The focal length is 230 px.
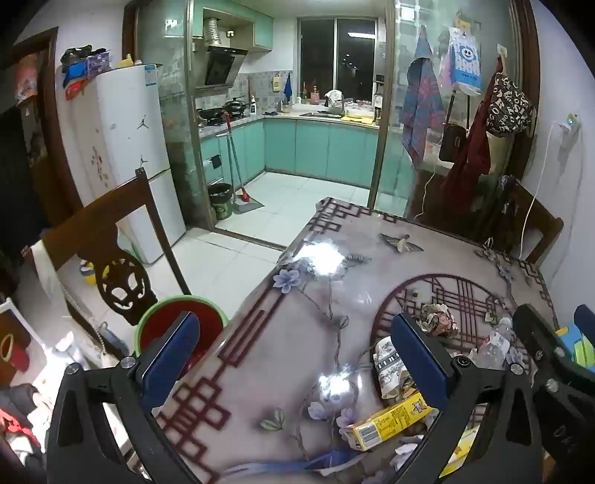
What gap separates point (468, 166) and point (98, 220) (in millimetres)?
1337

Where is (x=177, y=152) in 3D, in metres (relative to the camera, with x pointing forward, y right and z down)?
(1.563, -0.928, -0.743)

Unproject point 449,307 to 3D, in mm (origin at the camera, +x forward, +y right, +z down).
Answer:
(407, 346, 139)

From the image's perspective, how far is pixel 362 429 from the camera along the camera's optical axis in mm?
200

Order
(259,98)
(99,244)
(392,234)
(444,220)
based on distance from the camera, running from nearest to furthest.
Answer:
(99,244), (392,234), (444,220), (259,98)

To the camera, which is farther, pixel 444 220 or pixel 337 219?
pixel 444 220

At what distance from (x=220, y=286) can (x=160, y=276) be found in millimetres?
497

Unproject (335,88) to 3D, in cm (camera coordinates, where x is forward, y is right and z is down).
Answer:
(251.3, 56.4, -209.3)

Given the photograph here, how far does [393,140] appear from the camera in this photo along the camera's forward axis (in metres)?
0.974

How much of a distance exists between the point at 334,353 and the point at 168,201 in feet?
5.641

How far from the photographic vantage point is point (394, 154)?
1022 millimetres

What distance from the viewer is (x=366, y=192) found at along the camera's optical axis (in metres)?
2.532

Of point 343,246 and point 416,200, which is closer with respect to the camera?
point 343,246

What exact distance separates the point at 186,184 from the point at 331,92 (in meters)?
2.043

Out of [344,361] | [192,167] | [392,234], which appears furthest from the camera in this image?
[192,167]

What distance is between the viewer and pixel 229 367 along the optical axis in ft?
1.066

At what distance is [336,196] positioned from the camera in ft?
7.902

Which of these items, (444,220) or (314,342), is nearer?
(314,342)

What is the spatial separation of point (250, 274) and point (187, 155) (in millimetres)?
1041

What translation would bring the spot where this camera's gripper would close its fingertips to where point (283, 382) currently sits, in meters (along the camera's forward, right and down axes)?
(0.178, -0.015, 0.180)

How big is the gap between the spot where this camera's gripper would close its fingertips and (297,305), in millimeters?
310

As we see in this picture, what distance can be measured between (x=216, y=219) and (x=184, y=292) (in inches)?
53.73

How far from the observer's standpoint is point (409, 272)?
494mm

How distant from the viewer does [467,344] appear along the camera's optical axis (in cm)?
33.0

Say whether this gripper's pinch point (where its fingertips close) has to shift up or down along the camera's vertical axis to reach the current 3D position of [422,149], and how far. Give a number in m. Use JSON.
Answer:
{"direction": "up", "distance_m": 0.458}

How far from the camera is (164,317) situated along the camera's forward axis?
1.696 ft

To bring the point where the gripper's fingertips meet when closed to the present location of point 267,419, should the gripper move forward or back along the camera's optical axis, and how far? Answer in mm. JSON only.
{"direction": "forward", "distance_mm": 129}
